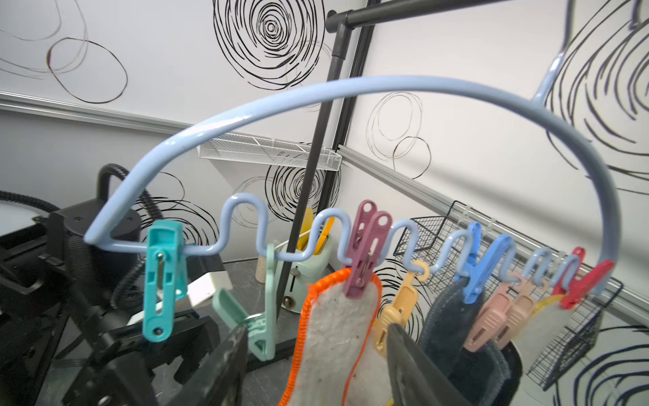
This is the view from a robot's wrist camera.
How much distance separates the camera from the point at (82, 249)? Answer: 8.2 inches.
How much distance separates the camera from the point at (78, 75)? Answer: 18.8 inches.
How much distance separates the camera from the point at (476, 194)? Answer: 19.9 inches.
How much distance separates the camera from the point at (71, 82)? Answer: 18.8 inches.
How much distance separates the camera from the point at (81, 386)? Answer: 7.2 inches.
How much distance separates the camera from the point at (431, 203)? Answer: 21.9 inches.
